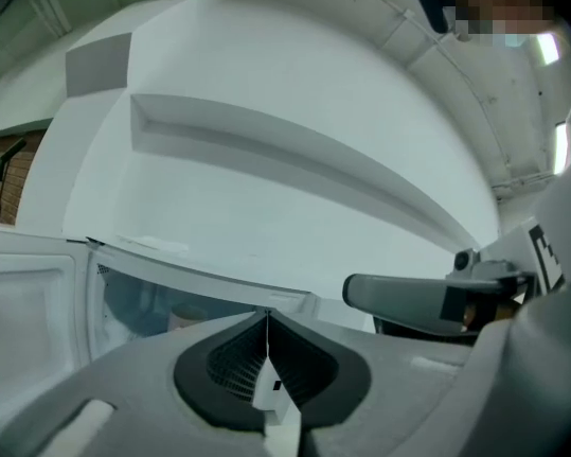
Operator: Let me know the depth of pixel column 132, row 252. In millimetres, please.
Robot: 160 mm.
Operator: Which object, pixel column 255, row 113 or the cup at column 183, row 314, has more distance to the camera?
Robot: Pixel column 255, row 113.
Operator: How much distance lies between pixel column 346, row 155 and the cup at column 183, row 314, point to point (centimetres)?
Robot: 71.0 cm.
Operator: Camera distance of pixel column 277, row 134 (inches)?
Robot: 21.4 in.
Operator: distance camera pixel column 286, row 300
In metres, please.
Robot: 0.221 m.
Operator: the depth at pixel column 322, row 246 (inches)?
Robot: 25.0 in.
